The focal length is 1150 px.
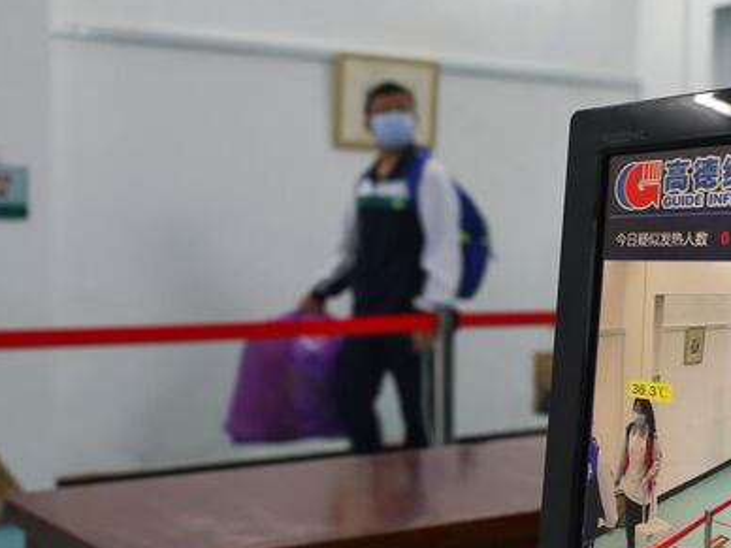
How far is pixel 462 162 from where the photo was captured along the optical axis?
20.3 ft

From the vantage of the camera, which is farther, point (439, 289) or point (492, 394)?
point (492, 394)

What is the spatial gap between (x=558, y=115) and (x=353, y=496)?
16.7 feet

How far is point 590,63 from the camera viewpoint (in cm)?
678

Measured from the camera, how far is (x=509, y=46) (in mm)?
6412

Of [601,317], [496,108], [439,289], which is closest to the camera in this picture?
[601,317]

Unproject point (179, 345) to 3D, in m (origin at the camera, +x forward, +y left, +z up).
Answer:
(5.29, 0.86, -0.33)

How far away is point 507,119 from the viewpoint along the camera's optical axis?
6363 mm

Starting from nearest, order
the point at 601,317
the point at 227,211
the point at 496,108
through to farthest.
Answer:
the point at 601,317 < the point at 227,211 < the point at 496,108

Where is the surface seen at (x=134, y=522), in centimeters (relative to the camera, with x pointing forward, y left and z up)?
(150, 31, -33)

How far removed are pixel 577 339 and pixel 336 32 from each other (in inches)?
204

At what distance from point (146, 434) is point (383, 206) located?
1535mm

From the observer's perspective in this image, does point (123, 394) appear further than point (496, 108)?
No

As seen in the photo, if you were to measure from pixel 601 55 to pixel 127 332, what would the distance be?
4567 mm

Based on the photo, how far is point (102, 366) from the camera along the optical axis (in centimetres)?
505

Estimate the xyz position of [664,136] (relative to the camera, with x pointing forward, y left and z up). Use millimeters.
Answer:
(653, -161, 74)

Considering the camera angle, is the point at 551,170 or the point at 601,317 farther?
the point at 551,170

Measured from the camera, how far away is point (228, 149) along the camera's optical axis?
17.6 ft

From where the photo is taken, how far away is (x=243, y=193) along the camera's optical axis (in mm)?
5420

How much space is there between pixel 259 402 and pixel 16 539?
4.01 ft

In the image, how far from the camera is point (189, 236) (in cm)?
525

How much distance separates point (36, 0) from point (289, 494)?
136 inches

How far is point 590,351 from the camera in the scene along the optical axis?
2.22 feet
